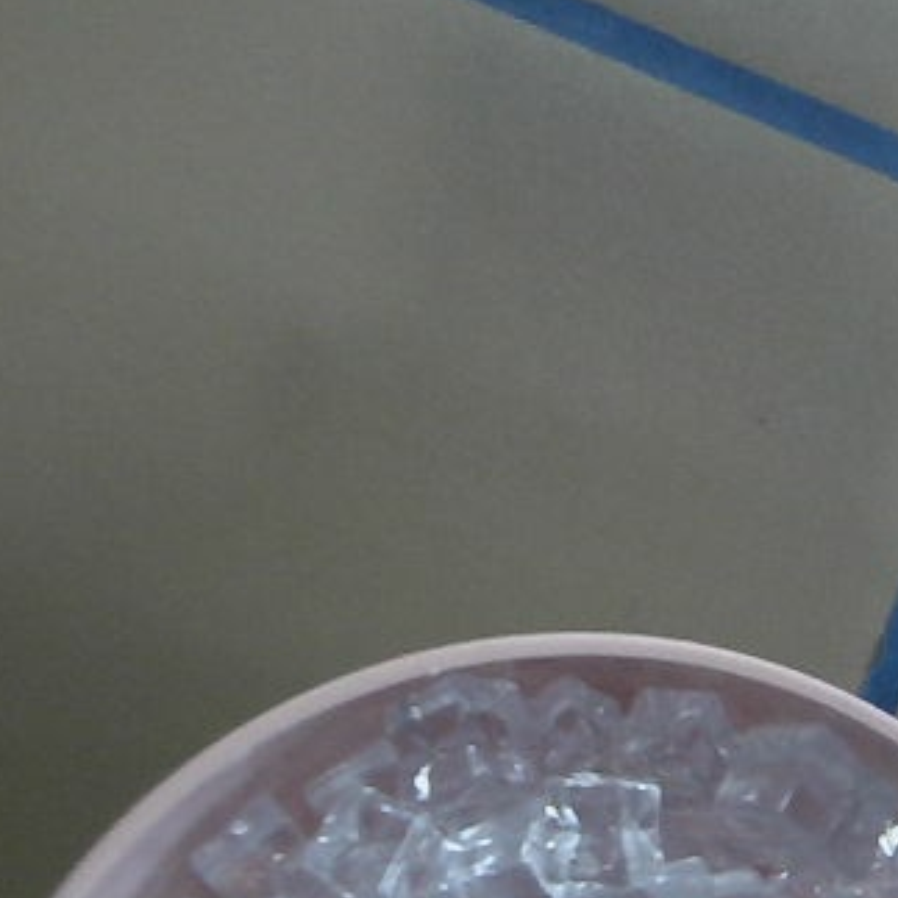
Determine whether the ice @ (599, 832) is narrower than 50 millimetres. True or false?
true
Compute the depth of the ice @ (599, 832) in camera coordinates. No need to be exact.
244 millimetres
